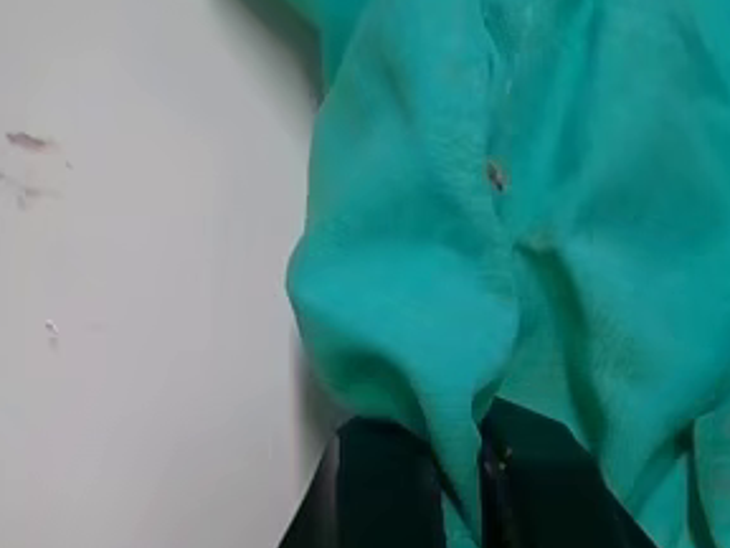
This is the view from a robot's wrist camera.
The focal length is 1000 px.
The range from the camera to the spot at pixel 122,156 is 12.3 cm.
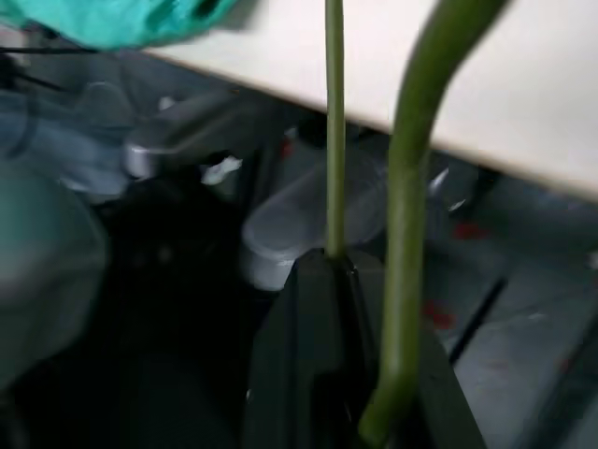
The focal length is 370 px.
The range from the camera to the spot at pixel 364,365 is 6.1 cm.
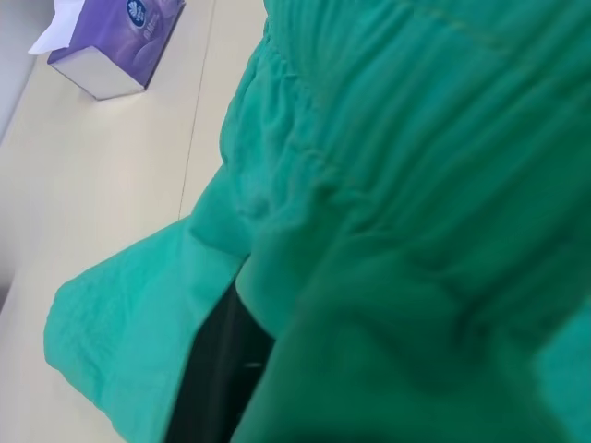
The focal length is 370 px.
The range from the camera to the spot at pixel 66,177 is 39.3 cm.
